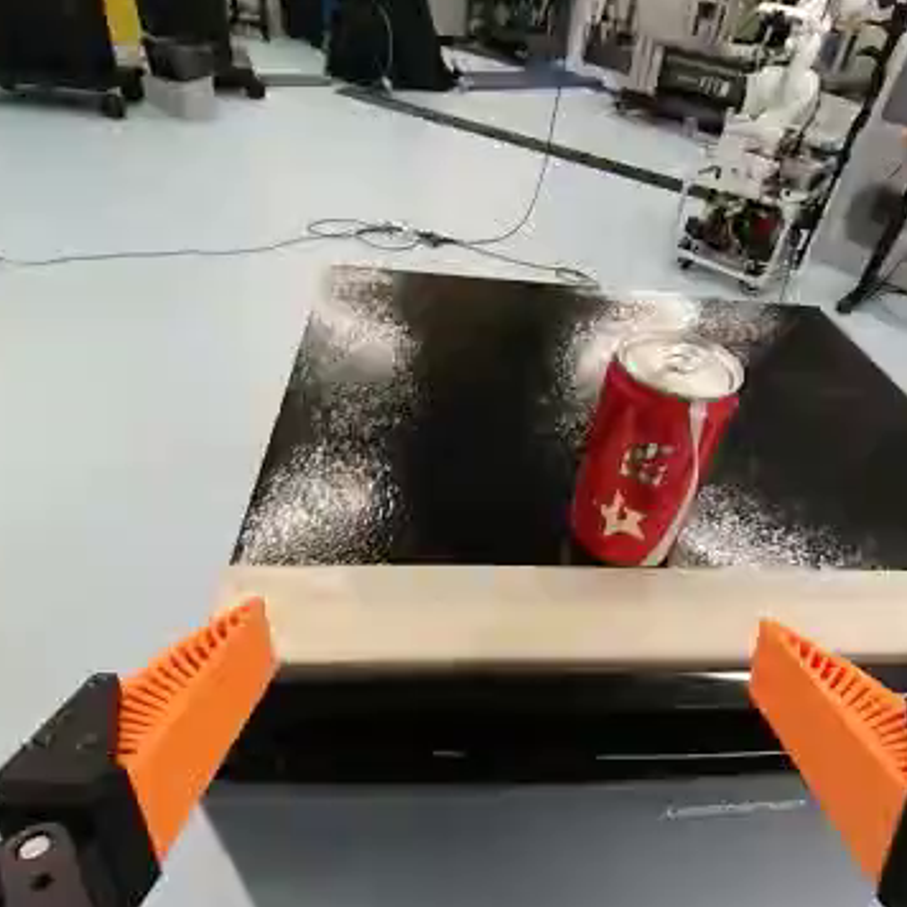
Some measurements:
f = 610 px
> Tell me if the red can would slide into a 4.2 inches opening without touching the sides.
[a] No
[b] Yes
[b] Yes
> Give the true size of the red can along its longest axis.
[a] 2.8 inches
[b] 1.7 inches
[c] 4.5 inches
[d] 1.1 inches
[c] 4.5 inches
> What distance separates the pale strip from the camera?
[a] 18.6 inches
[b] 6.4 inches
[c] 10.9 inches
[c] 10.9 inches
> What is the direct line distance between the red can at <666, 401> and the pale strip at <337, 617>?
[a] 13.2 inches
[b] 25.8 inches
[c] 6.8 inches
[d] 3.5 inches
[c] 6.8 inches
